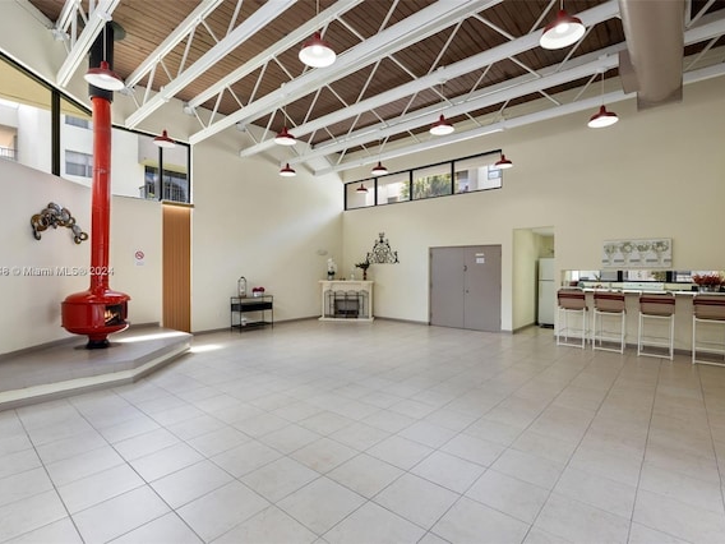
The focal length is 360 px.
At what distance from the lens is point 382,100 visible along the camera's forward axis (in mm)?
5791

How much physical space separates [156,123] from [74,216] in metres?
2.53

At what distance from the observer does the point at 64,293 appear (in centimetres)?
545

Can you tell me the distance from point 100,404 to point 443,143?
6981 mm

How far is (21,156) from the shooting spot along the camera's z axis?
4694 mm

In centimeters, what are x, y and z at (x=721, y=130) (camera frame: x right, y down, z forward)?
(549, -215, 558)

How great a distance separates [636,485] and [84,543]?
3.28 metres

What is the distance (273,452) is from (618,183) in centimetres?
705

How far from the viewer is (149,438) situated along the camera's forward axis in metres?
3.04

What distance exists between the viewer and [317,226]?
10323 millimetres

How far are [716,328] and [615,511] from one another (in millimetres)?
5408

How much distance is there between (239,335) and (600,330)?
7.17 meters

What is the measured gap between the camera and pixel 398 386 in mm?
4426

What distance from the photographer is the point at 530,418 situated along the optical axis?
11.4 feet

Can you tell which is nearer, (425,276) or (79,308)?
(79,308)

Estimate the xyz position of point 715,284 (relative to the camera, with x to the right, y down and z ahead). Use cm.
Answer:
(551, 19, 571)

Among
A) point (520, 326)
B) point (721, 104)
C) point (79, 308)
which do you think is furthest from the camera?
point (520, 326)

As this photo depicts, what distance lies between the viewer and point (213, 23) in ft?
15.9

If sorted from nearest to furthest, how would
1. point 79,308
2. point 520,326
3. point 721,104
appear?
point 79,308
point 721,104
point 520,326

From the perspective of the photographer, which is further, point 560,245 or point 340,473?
point 560,245

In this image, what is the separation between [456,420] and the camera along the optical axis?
3.42m

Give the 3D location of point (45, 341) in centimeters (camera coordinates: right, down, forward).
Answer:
(-447, 98, 504)

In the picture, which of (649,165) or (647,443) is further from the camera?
(649,165)
